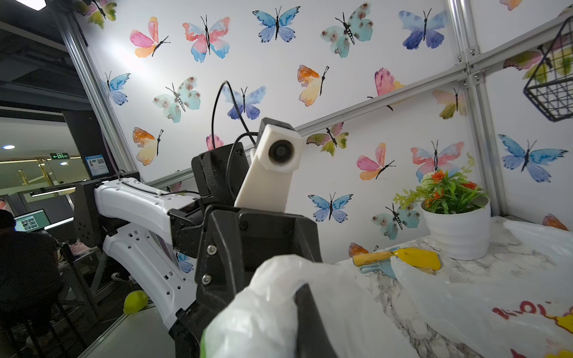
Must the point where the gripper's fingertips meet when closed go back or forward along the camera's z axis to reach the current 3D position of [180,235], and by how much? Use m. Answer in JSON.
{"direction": "forward", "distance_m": 0.150}

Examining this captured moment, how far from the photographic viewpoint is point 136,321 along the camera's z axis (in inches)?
26.27

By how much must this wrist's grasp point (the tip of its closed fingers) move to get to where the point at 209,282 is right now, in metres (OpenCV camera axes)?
(-0.050, 0.011, 0.032)

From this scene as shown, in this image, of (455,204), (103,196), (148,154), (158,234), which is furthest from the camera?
(148,154)

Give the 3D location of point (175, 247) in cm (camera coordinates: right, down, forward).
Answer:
(-14.4, 8.3, 25.6)

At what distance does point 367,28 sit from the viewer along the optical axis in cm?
57.5

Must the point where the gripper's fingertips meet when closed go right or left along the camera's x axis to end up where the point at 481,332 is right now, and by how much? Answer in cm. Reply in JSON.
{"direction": "right", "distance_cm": 25.4}

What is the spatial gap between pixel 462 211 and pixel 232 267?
517 millimetres

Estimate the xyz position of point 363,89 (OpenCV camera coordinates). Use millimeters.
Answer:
(226, -246, 599)

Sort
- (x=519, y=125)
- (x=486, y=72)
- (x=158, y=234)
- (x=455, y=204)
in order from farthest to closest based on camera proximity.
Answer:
(x=486, y=72)
(x=519, y=125)
(x=455, y=204)
(x=158, y=234)

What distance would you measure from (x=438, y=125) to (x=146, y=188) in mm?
734

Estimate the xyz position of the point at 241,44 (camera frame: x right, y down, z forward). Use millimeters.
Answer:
(-144, -384, 617)

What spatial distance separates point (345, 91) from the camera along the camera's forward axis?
606 mm

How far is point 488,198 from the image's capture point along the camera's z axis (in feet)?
1.41

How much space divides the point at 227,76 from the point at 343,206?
0.53 m

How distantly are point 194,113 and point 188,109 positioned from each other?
23 mm

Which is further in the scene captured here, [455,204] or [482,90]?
[482,90]

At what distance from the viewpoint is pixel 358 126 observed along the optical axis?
2.021ft

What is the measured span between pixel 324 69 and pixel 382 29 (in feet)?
0.60

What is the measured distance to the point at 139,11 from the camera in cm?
60.6

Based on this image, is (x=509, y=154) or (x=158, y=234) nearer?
(x=158, y=234)

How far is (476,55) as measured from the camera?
0.51 m

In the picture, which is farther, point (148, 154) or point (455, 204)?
point (148, 154)

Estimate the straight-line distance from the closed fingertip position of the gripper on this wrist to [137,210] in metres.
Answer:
0.29

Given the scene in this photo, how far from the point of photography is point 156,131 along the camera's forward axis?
0.65 metres

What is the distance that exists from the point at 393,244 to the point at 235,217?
2.162 feet

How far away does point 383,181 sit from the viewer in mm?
629
